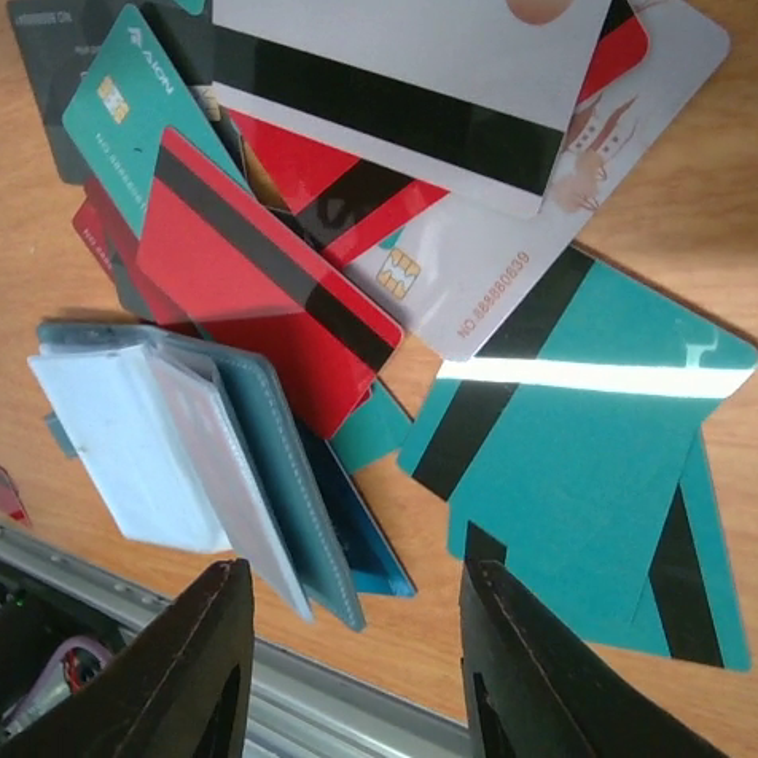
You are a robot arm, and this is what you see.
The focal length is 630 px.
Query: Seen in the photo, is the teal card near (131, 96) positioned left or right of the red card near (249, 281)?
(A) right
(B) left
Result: B
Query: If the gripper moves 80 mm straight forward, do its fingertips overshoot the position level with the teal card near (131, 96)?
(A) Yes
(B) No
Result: B
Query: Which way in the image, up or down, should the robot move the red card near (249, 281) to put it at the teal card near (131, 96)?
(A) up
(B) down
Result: A
